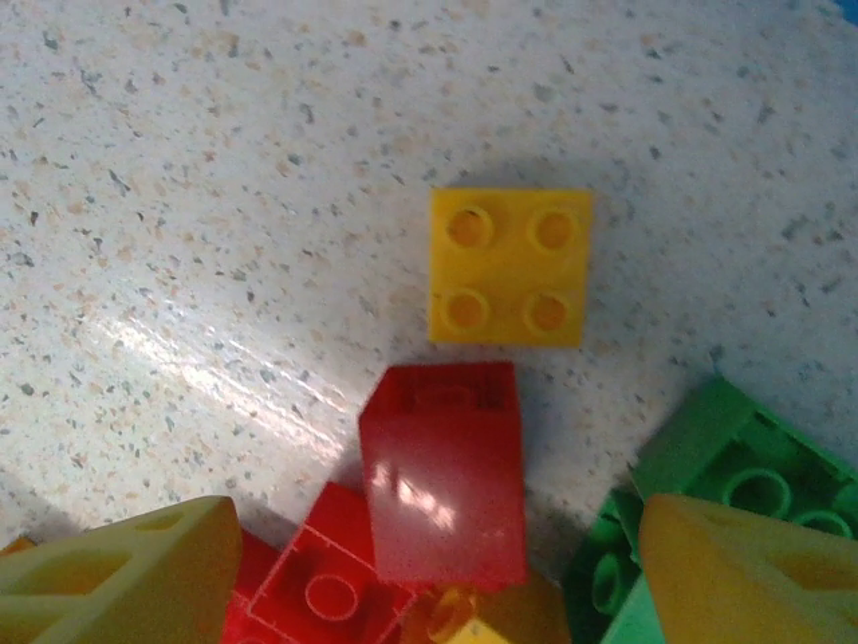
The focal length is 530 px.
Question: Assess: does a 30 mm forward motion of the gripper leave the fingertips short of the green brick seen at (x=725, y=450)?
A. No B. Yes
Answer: A

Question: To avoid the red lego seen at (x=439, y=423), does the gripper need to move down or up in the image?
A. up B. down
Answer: B

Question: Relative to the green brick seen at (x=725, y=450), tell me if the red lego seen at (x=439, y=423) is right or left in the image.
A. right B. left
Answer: B

